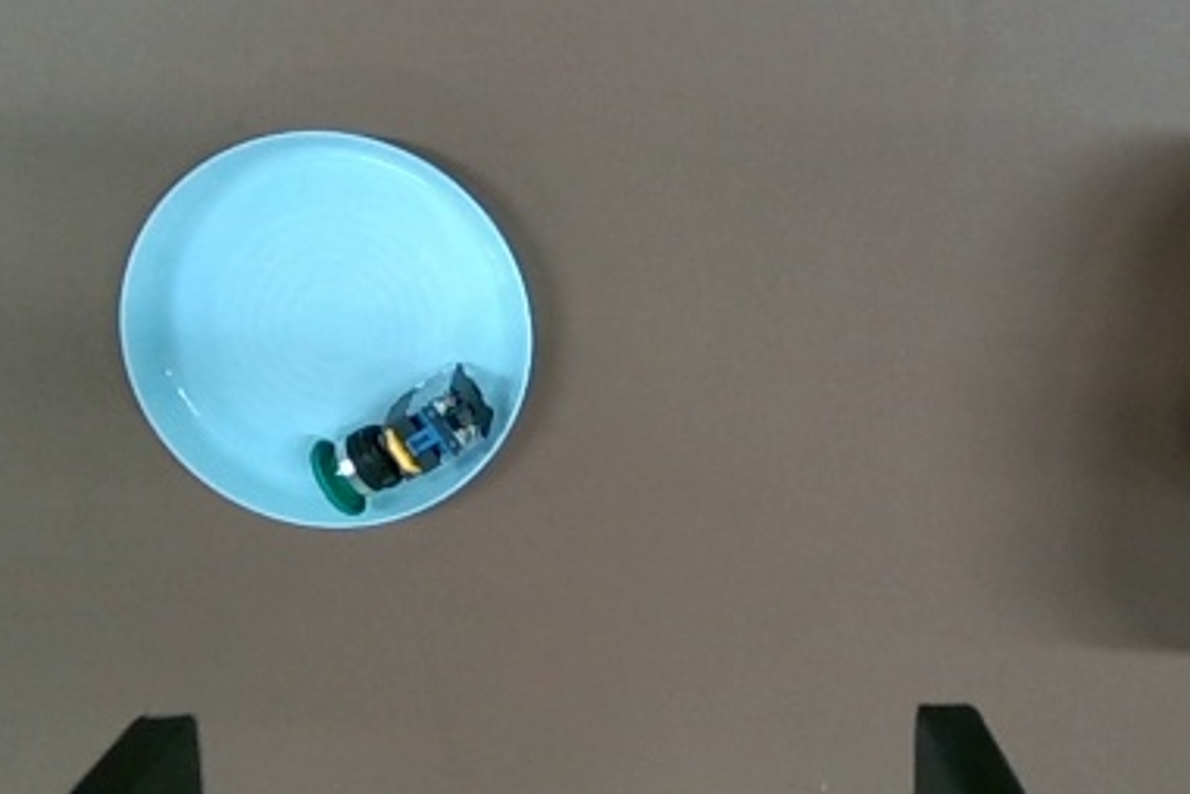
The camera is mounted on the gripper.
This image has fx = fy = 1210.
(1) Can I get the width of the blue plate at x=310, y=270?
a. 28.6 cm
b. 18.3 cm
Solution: b
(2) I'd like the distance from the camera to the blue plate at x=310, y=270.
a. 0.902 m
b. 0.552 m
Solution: b
